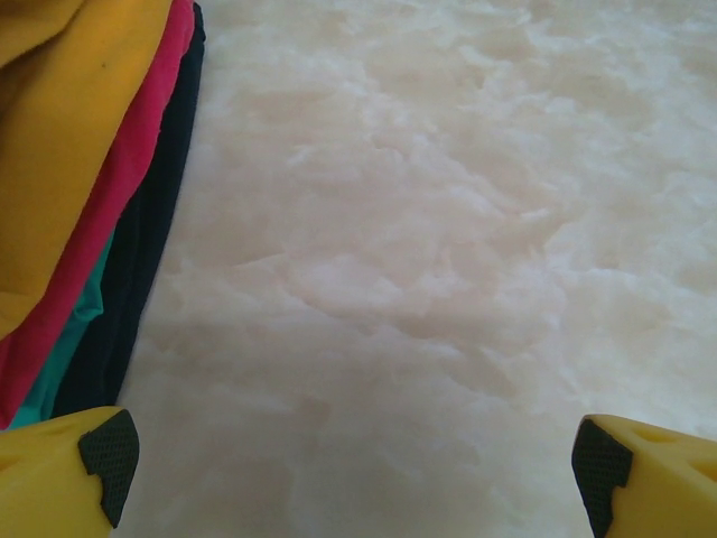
- What depth does the camera see point (379, 331) at? Use mm. A rough figure will do. Answer in a sentence.
- The z-distance from the camera to point (379, 331) is 175 millimeters.
- I'm checking: point (94, 356) further than 70 millimeters from the camera?
- yes
- From the camera's point of view, how much farther is point (319, 150) than point (282, 350)? Use mm. A rough figure will do. Answer in a sentence.
- The depth gap between point (282, 350) and the farther point (319, 150) is 54 millimeters.
- Is it point (145, 237) or point (458, 472) that's farther from the camera? Answer in a sentence.
- Measured from the camera, the farther of point (145, 237) and point (458, 472) is point (145, 237).
- Let me know the depth of point (329, 345). Use mm. A rough figure will do. Answer in a sentence.
- The z-distance from the camera to point (329, 345) is 171 millimeters.
